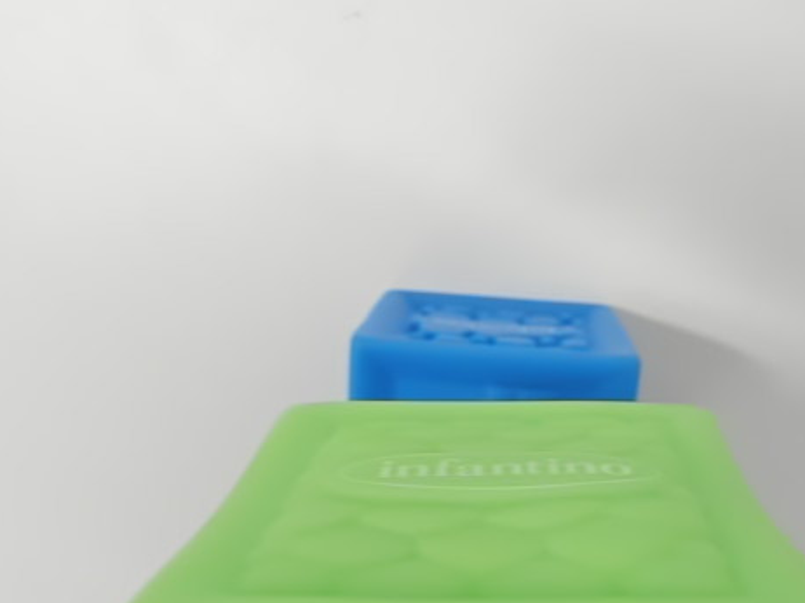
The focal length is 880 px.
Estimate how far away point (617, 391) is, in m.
0.16
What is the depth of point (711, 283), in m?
0.21
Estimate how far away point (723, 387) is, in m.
0.21
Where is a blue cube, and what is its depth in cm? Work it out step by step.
Pixel: (424, 347)
Endpoints: (352, 345), (633, 345)
Apparent size = 633 - 352 = 281 px
True size ≈ 5.3 cm
Distance from the camera = focal length * true size / apparent size = 880 * 5.3 / 281 = 16.6 cm
